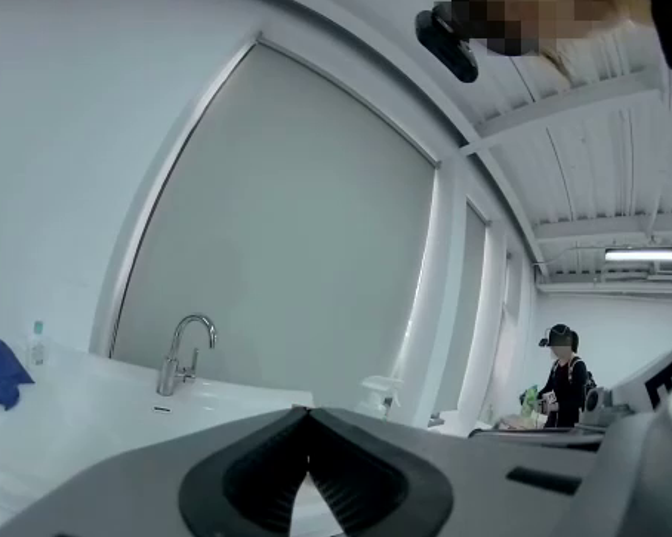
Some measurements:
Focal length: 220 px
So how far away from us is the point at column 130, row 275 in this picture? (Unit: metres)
0.623 m
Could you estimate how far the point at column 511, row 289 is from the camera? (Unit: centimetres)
273.6 cm
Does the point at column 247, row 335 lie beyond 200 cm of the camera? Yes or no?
no
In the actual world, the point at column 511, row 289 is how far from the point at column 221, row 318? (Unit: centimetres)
346.6 cm
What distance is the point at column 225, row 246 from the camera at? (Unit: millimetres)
846 mm
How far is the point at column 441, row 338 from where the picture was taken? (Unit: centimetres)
140.4 cm
